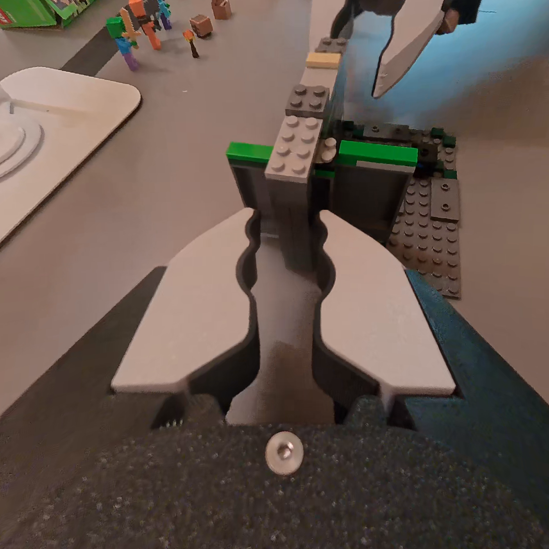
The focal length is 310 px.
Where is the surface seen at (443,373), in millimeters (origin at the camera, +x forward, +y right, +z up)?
(67, 35, -20)

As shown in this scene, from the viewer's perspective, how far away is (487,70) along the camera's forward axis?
24.3cm

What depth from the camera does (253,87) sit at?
0.268 meters

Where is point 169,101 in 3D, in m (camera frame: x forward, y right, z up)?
(0.273, -0.096, 0.159)

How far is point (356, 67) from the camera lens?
264 millimetres

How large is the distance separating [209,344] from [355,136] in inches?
7.92

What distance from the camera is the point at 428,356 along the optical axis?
7.0cm

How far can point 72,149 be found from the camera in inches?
9.94

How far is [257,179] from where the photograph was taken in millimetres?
141

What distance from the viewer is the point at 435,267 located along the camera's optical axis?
176 mm

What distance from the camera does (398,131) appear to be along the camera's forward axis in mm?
213

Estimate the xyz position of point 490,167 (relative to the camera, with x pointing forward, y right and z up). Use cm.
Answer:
(20.1, 14.8, 7.4)

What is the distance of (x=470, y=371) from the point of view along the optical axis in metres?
0.067

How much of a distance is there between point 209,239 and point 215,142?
0.553 ft

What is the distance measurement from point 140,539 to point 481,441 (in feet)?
0.178
